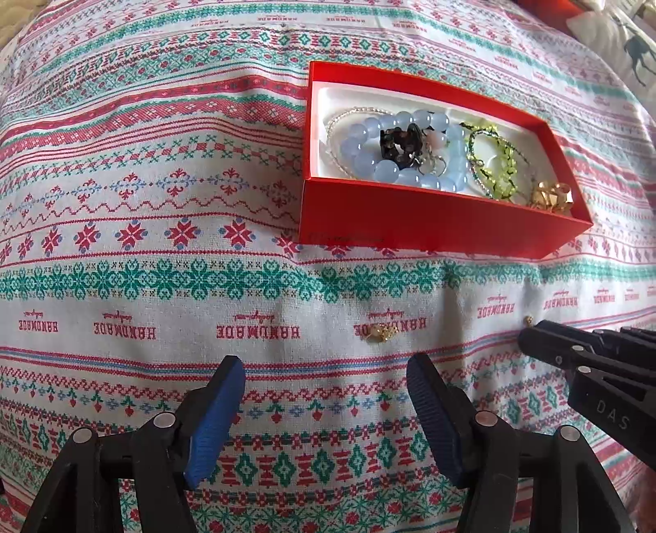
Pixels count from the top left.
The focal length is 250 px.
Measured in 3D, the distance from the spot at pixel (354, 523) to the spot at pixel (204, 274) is 16.7 cm.
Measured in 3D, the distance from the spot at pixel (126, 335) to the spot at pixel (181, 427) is 9.8 cm.
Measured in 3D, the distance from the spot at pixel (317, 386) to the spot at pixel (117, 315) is 11.9 cm.
